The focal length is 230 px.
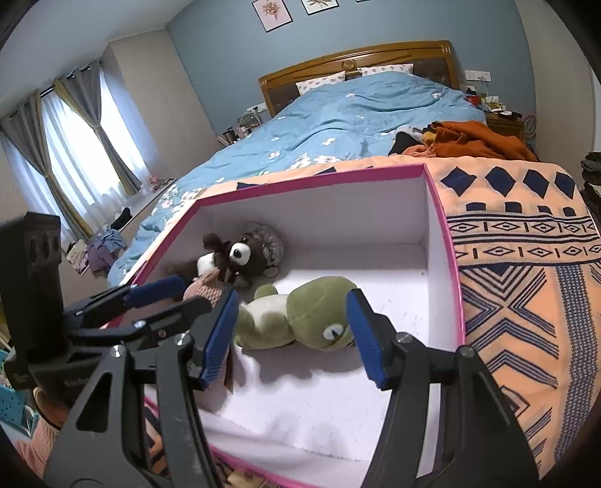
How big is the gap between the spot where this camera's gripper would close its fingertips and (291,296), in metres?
0.061

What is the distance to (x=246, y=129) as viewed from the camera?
2.270 metres

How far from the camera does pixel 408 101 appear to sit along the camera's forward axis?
3.524 feet

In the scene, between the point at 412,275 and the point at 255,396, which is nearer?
the point at 255,396

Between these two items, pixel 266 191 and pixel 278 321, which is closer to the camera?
pixel 278 321

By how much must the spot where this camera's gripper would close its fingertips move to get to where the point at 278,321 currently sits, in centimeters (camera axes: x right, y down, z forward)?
(-1.2, 3.2, 4.8)

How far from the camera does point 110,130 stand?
181.6 centimetres

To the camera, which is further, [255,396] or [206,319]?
[255,396]

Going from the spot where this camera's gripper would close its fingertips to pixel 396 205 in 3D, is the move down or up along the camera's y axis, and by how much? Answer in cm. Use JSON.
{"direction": "up", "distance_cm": 6.7}

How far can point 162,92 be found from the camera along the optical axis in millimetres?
2002

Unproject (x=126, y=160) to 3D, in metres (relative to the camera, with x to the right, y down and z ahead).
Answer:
(-1.909, -0.866, 2.065)

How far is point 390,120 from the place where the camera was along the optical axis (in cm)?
98.2

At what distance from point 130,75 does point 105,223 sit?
5.518ft

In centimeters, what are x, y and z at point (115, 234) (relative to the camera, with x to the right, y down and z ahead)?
(-164.1, -0.9, 169.5)

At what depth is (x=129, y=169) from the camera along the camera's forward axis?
2.055 metres

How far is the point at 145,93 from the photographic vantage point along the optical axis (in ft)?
6.002

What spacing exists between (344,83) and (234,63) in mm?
1335

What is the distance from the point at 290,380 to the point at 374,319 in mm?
144

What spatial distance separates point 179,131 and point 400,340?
293.8 cm

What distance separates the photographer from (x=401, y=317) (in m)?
0.190

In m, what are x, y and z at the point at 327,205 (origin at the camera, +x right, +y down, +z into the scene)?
(0.039, -0.032, 0.243)

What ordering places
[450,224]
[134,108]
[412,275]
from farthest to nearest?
[134,108] > [450,224] > [412,275]

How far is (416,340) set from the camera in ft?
0.230

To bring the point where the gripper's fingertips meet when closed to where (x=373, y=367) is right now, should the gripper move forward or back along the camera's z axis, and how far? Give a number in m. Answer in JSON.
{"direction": "back", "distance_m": 0.060}

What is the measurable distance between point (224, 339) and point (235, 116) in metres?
2.830

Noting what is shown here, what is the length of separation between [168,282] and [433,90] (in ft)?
5.487

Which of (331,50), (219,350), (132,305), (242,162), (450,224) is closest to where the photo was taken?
(219,350)
